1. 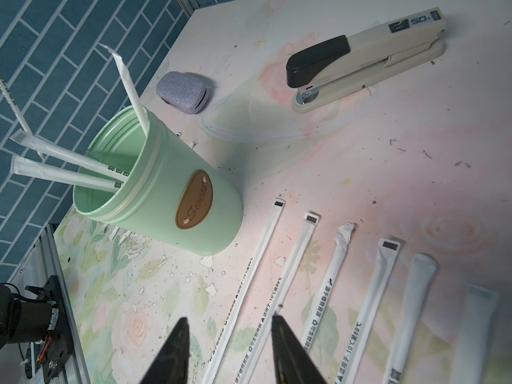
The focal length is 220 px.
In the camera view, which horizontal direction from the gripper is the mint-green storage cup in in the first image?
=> left
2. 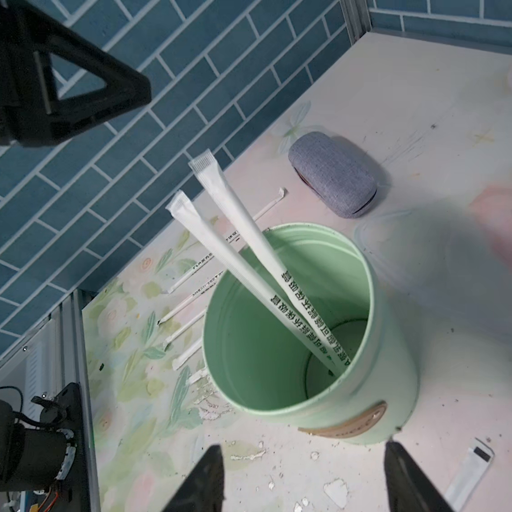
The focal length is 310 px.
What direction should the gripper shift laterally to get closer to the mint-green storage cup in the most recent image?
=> right
